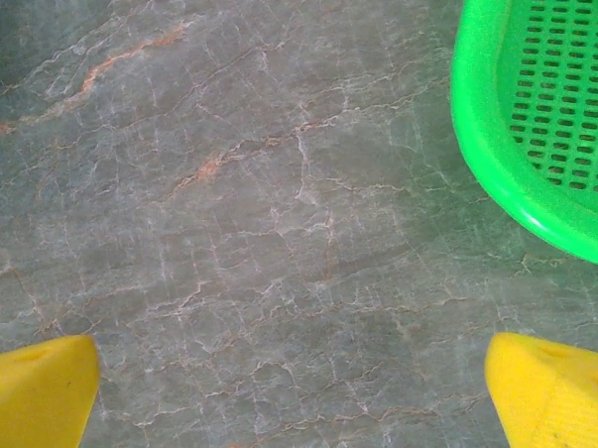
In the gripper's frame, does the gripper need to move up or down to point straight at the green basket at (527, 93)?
The gripper should go up.
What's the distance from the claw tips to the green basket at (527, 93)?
Looks like 0.209 m.
